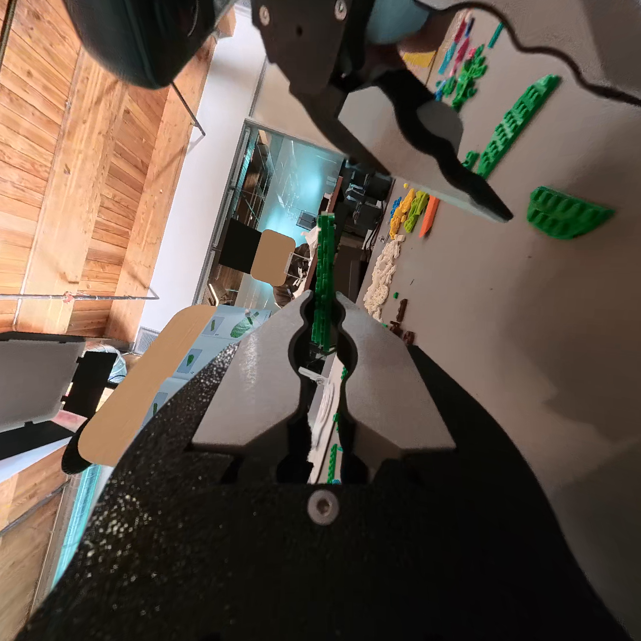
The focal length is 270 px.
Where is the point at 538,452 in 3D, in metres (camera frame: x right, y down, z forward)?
(0.080, 0.049, 0.099)

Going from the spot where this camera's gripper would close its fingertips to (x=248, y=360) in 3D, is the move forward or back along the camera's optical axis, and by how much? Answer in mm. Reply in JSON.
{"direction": "back", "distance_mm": 64}

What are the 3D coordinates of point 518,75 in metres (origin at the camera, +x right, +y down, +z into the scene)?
(0.147, -0.181, 0.199)

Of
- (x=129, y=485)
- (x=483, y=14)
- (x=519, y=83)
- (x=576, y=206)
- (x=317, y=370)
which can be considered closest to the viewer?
(x=129, y=485)

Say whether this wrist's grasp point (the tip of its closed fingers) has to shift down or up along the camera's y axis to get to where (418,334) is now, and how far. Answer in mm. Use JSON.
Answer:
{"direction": "down", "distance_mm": 27}

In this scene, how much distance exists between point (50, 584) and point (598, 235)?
5795mm

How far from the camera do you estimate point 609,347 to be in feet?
0.29

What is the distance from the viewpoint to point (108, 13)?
0.07 m

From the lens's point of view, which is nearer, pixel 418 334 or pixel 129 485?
pixel 129 485

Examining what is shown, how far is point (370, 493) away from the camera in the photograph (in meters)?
0.05

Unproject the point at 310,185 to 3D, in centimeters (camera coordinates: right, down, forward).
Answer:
(-14.7, -200.7, 400.8)

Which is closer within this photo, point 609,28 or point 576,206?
point 609,28

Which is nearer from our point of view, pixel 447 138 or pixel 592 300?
pixel 592 300

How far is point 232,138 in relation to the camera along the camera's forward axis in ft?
12.53

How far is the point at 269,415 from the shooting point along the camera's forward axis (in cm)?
7.1

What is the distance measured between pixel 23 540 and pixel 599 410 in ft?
19.31

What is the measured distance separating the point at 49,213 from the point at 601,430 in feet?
12.29

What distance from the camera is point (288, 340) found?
0.319 ft

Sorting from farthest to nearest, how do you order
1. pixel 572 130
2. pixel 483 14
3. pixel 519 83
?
1. pixel 483 14
2. pixel 519 83
3. pixel 572 130

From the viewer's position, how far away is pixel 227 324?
57.2 cm

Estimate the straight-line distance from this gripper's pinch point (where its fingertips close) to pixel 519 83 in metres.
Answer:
0.22

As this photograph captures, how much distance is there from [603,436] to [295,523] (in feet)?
0.32

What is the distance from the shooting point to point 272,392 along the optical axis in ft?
0.25

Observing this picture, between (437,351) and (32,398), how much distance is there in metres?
0.86

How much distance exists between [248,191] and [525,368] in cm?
450.5

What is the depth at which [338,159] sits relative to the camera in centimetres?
403.0

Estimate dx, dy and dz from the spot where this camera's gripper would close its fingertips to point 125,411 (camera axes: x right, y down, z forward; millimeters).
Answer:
(-320, 165, 290)
